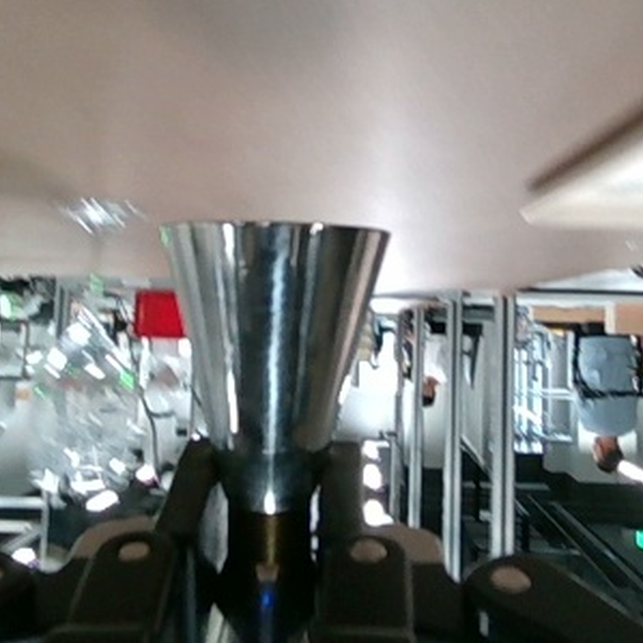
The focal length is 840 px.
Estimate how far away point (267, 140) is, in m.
0.356
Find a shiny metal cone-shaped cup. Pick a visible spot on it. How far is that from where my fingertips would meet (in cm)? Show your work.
Where the fingertips would meet: pixel (270, 520), depth ≈ 16.4 cm
Shiny metal cone-shaped cup: pixel (276, 293), depth ≈ 13.6 cm
Forward = object depth − fingertip depth = 13.6 − 16.4 = -2.8 cm
Right of the fingertips ≈ 0.3 cm
Down from the fingertips ≈ -4.8 cm
Distance = √(forward² + right² + down²) = √((-2.8)² + 0.3² + (-4.8)²) = 5.6 cm
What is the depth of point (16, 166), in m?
0.440
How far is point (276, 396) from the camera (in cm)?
13.9
